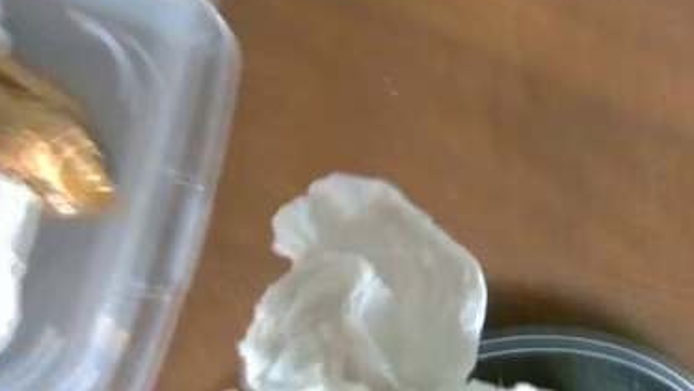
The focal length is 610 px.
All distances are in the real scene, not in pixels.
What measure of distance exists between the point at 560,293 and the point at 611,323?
3.6 cm

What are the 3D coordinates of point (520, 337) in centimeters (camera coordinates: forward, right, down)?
(27.6, 8.2, 6.7)

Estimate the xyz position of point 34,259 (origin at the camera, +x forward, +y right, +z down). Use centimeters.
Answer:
(24.7, -11.7, 2.4)

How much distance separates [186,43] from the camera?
10.22 inches

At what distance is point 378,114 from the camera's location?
0.924ft

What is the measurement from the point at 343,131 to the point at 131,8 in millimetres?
99

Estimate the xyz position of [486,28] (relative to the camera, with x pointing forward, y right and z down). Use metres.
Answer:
(0.295, 0.070, -0.083)

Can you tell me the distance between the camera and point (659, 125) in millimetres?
316

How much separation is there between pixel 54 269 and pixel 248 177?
8.1 cm

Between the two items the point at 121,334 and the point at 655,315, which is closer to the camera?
the point at 121,334

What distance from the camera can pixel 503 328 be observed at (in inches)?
11.01

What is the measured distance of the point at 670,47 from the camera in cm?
32.0

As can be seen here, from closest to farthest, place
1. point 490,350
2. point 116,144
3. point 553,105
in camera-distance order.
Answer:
1. point 116,144
2. point 490,350
3. point 553,105

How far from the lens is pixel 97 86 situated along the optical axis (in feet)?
0.834

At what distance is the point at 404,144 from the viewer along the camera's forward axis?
0.284 m

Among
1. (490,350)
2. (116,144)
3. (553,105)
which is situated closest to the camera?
(116,144)

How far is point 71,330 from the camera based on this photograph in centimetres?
24.9

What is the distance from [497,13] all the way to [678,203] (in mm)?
148

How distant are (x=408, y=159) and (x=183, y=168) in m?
0.099

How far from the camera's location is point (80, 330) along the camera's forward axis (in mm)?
250

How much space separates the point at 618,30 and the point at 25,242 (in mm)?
295

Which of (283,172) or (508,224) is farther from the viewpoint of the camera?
(508,224)
